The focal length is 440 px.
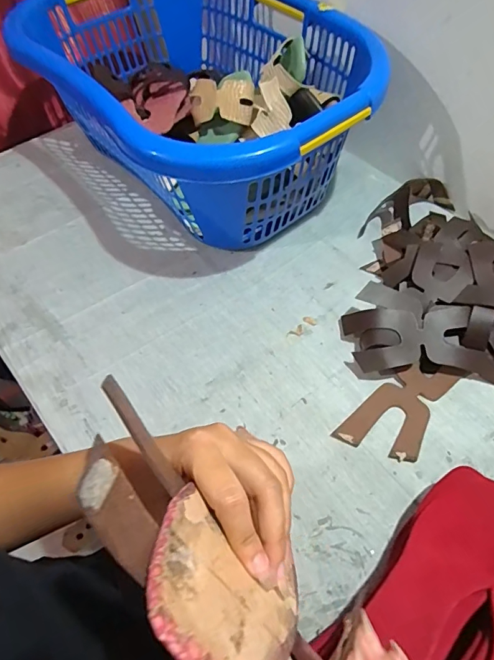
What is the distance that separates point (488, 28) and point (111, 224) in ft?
1.980

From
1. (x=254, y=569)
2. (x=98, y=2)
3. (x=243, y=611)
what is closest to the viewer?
(x=243, y=611)

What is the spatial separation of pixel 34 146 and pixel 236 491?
35.45 inches

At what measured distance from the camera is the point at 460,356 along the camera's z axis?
54.9cm

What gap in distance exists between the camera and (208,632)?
15.9 cm

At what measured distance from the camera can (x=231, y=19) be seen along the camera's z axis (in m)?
0.807

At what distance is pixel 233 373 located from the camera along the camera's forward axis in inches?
22.68

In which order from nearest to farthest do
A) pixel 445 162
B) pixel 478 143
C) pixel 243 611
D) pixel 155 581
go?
pixel 155 581, pixel 243 611, pixel 478 143, pixel 445 162

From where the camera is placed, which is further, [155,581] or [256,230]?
[256,230]

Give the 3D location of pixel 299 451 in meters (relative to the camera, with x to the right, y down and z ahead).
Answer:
(0.062, 0.143, 0.516)

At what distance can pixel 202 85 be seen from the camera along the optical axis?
2.196 ft

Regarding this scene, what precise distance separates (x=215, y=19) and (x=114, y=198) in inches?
15.70

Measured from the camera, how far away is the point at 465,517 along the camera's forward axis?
1.325ft

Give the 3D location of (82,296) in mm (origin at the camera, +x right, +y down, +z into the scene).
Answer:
(-245, -49, 658)

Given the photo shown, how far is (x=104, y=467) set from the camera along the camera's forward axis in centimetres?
16.7

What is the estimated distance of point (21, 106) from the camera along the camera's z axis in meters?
0.955

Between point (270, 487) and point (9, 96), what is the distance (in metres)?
1.059

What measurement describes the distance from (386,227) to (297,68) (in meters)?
0.296

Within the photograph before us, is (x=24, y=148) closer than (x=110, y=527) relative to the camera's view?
No

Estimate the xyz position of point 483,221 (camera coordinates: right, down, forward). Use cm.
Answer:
(37.4, -17.1, 68.3)

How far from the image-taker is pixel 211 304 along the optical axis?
0.643 meters

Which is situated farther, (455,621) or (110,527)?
(455,621)

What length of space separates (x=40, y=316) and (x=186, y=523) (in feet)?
1.732
